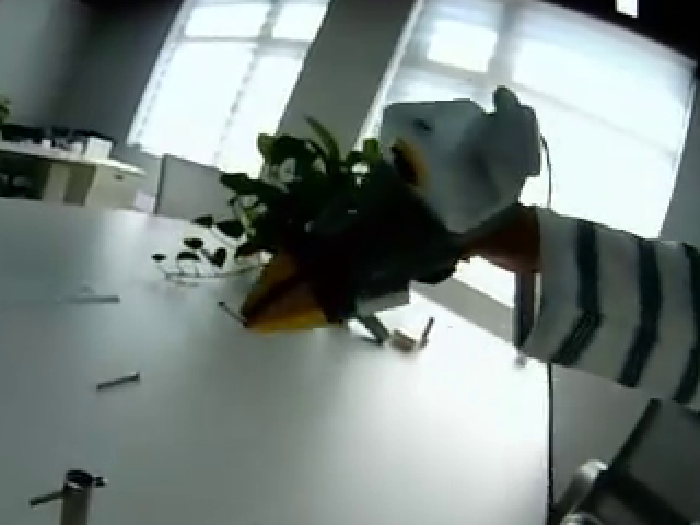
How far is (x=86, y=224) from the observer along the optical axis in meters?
0.88

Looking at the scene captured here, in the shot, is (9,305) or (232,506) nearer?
(232,506)

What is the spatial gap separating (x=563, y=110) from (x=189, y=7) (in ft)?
11.32

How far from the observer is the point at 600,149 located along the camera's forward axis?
2.22 metres

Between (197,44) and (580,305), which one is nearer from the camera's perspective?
(580,305)

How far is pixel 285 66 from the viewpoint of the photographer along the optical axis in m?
3.26

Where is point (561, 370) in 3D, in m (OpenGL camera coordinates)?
(1.115, -0.489, -2.180)

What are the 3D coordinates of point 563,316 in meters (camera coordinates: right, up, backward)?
(0.138, -0.027, -0.274)

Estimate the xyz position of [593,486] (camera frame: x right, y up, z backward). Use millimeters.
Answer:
(794, -618, -1166)

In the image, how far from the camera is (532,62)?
2.42 meters

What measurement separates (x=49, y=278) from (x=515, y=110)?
0.56 meters

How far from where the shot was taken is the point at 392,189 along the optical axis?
0.28 m

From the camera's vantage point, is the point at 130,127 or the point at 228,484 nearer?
the point at 228,484

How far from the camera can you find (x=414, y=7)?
2689 mm

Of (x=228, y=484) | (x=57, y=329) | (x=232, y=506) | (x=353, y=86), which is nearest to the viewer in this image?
(x=232, y=506)

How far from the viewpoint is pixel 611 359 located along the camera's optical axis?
10.56 inches

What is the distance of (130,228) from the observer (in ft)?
3.22

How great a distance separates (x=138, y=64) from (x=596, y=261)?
4.82 meters

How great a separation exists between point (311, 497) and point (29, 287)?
0.41m

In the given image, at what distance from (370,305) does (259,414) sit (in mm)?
212

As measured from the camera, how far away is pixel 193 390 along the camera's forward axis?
15.78 inches

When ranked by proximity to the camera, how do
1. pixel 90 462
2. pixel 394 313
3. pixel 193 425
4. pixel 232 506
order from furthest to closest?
pixel 394 313 → pixel 193 425 → pixel 232 506 → pixel 90 462

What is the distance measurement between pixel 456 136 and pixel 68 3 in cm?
588.3
